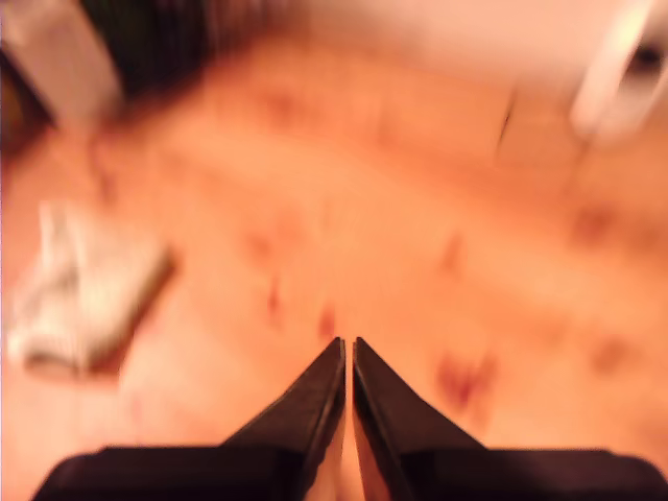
Query: Tell me the distance from the viewpoint to the point at <212, 318>.
Result: That's 48.7 cm.
Query: depth of the point at <416, 102>
Result: Roughly 66.4 cm from the viewpoint.
Query: If I drew a straight line from the point at <212, 318> to the point at <416, 102>, how long would it be?
Result: Estimated: 40.6 cm.
Query: The point at <104, 84> or the point at <132, 351>, farther from camera?
Result: The farther one is the point at <104, 84>.
Query: So how far away from us is the point at <152, 172> in this picture?
Result: The camera is 63.7 cm from the point at <152, 172>.
Query: How far does the point at <468, 18> lie from the point of view of this shot?
Result: Looks like 67.2 cm.
